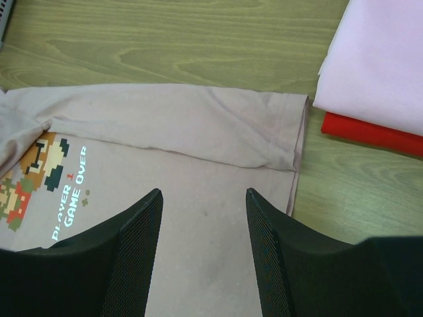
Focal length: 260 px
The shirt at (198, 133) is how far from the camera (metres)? 0.305 m
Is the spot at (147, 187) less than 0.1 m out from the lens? no
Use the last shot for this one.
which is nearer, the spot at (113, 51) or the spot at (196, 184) the spot at (196, 184)
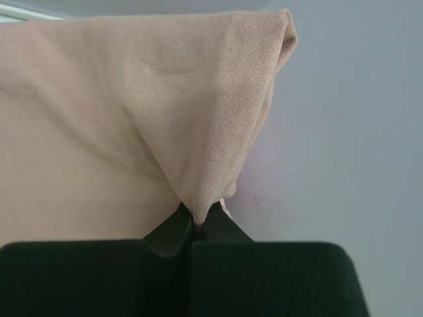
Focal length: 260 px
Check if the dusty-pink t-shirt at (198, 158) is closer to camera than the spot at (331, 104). yes
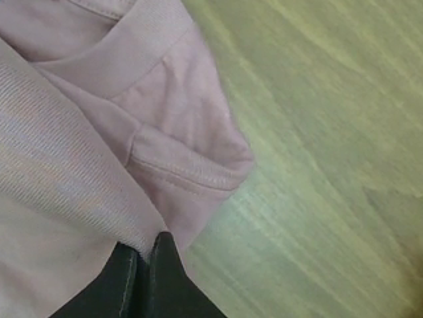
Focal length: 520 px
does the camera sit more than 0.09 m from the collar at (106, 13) yes
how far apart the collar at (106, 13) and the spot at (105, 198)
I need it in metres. 0.107 m
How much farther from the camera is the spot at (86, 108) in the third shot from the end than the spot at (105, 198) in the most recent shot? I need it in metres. 0.248 m
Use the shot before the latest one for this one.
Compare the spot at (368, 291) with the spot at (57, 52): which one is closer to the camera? the spot at (57, 52)
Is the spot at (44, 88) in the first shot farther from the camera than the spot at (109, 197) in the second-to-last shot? yes
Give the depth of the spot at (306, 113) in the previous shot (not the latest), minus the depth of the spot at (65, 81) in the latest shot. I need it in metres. 0.091 m
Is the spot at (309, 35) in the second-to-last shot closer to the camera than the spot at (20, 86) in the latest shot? no
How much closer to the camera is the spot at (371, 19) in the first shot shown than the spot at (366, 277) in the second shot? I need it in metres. 0.045 m
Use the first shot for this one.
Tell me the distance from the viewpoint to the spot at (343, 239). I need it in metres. 0.235 m
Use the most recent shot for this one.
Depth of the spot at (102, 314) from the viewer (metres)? 0.086 m
